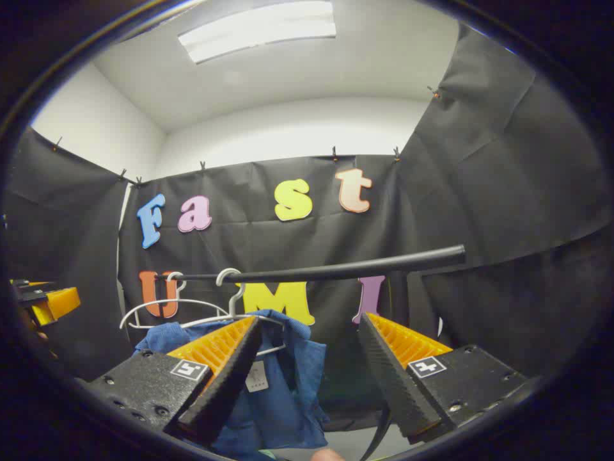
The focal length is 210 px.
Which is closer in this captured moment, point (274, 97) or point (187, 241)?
point (187, 241)

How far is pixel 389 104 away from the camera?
5.462ft

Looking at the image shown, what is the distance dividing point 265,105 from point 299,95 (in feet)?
1.18

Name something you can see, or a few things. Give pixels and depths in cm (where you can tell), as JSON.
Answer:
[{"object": "rail", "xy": [343, 269], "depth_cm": 20.6}, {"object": "blue garment", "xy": [279, 391]}]

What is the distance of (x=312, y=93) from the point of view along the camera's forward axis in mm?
1586

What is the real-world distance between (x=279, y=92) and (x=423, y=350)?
2167 mm

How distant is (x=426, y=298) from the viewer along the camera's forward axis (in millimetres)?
826

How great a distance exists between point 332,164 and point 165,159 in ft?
4.69

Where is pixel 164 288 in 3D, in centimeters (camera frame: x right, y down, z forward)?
(-65.2, 29.5, 73.1)

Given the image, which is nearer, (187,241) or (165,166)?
(187,241)

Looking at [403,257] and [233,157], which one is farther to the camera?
[233,157]

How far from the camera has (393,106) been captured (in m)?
1.65

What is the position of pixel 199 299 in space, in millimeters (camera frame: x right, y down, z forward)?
(-507, 367, 815)

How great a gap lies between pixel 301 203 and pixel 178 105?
174.2 cm

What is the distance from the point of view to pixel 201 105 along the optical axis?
4.747 feet

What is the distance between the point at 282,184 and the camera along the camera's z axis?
1.08 metres

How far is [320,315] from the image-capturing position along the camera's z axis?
2.669 ft

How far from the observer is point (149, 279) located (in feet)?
2.36
